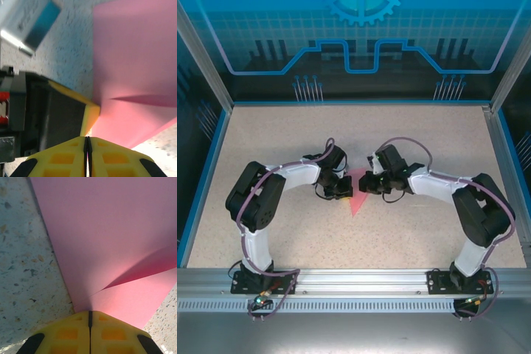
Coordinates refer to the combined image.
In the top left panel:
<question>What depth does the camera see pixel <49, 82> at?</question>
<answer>5.1 inches</answer>
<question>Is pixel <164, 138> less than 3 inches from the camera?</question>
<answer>Nope</answer>
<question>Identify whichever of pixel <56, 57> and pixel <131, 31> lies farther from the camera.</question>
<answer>Pixel <56, 57></answer>
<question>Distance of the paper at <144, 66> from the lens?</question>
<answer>5.1 inches</answer>
